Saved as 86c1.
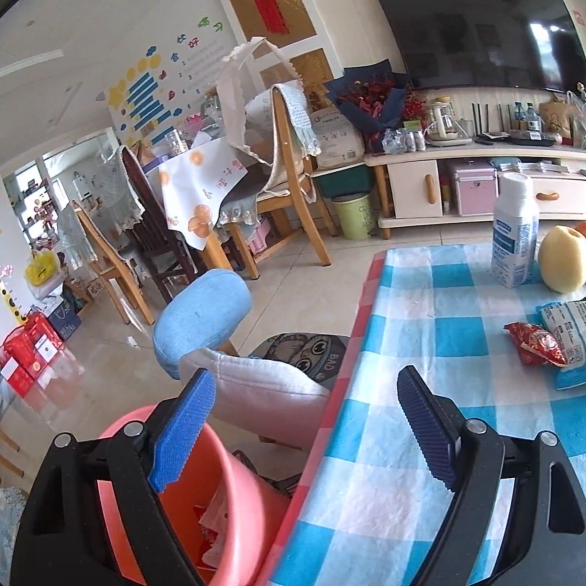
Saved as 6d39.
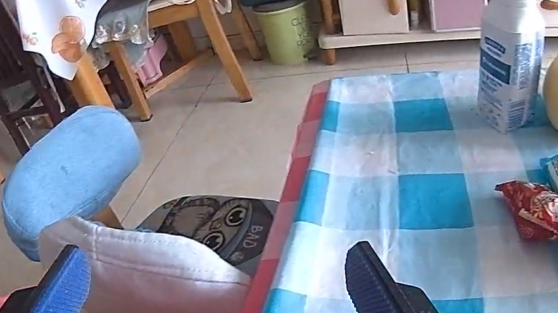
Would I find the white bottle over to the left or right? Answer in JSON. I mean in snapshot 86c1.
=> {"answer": "right"}
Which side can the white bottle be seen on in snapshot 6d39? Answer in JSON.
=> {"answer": "right"}
